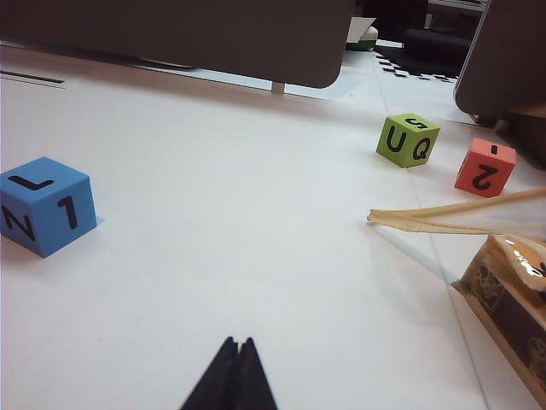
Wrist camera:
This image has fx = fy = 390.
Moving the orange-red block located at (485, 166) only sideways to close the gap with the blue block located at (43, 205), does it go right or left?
left
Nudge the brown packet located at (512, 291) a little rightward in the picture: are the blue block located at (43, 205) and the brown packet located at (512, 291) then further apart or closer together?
further apart
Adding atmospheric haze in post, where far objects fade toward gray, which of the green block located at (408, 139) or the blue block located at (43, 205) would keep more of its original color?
the blue block
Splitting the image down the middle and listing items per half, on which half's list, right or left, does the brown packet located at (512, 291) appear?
right
